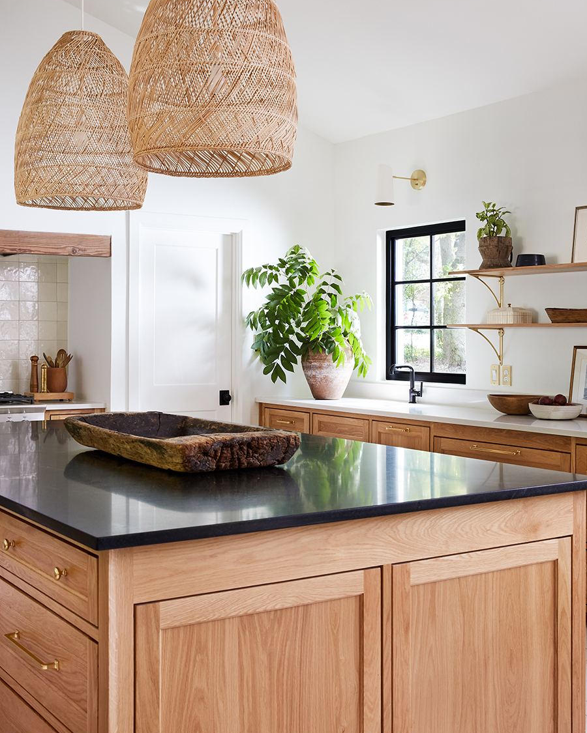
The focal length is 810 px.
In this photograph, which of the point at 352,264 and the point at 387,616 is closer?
the point at 387,616

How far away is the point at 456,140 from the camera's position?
4.92 meters

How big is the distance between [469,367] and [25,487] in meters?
3.35

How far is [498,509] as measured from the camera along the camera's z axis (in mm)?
2067

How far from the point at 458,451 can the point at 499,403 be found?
1.11 feet

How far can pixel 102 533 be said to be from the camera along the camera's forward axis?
1.54 meters

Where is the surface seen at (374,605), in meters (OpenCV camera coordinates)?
(0.19, 0.56, 1.90)

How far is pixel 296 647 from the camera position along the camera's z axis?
180cm

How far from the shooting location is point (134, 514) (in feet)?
5.65

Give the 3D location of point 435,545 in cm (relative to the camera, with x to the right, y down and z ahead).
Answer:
(35, 44, 198)

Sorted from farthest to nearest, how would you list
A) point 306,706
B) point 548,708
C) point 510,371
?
point 510,371 > point 548,708 > point 306,706

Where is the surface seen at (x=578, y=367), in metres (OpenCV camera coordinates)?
(1.48, 0.01, 4.19)

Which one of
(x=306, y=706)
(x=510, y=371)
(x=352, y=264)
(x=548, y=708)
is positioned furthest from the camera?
(x=352, y=264)

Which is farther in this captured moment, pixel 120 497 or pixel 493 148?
pixel 493 148

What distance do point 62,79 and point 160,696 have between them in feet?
5.88

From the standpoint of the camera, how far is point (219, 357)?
5.66 metres

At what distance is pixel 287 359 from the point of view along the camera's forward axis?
17.8 feet

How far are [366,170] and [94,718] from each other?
4666mm

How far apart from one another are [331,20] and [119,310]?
2186 millimetres

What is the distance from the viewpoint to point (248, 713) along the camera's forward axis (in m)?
1.74

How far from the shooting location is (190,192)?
214 inches

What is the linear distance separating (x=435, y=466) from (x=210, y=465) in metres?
0.67

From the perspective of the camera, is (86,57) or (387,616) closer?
(387,616)
